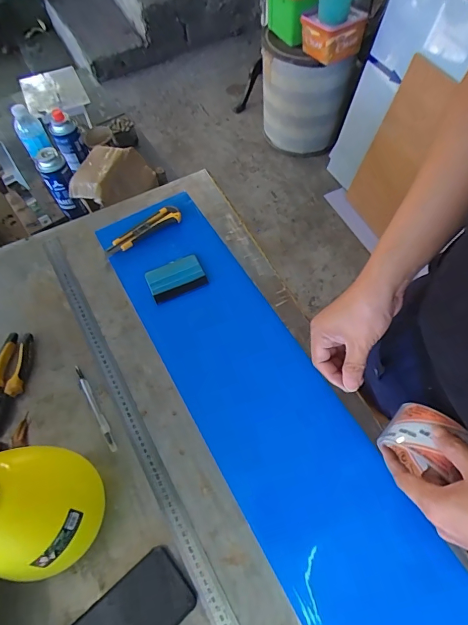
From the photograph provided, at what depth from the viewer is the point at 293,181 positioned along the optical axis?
1.843m

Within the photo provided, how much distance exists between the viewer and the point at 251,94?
206.5cm

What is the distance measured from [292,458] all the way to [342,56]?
1.527m

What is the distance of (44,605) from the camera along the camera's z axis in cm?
48.3

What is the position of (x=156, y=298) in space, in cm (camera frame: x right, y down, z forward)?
(-13.4, -2.5, 68.4)

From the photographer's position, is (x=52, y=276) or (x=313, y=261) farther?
(x=313, y=261)

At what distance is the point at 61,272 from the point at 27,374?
198 millimetres

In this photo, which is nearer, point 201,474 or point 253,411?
point 201,474

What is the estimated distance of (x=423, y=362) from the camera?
0.452 meters

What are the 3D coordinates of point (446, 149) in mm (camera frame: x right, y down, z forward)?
(200, -153, 375)

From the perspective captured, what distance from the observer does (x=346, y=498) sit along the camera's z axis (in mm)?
622

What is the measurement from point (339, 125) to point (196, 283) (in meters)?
1.523

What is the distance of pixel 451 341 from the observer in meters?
0.359

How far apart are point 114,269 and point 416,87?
1269mm

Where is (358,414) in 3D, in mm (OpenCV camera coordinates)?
(177, 144, 565)

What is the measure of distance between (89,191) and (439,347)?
2.589ft

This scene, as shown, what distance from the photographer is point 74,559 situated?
0.457m

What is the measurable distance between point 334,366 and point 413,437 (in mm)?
112

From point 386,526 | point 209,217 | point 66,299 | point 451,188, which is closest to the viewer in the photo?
point 451,188

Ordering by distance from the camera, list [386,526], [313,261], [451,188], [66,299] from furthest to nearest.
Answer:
[313,261], [66,299], [386,526], [451,188]

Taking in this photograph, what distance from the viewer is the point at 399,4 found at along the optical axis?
1.340 meters

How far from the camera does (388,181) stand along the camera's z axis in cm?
162.6

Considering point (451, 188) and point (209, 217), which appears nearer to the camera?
point (451, 188)
